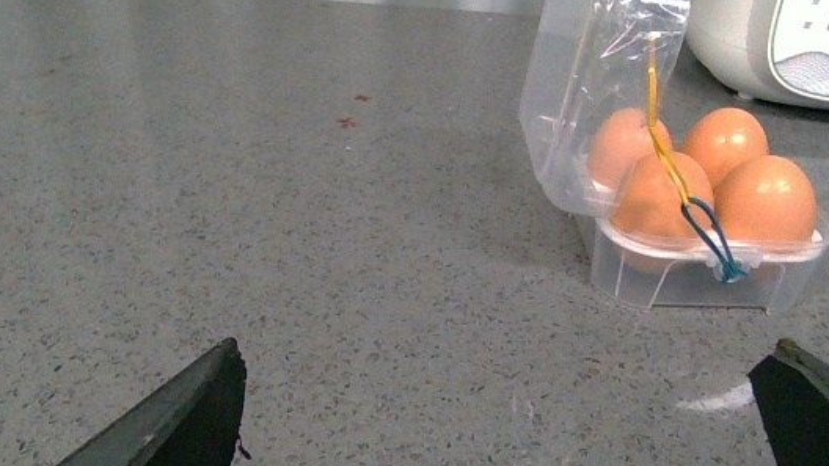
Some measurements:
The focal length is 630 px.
The side offset from the fingertips to the egg at pixel (766,204) works out to 12.2 centimetres to the right.
The egg at pixel (766,204) appears at a camera distance of 25.1 centimetres.
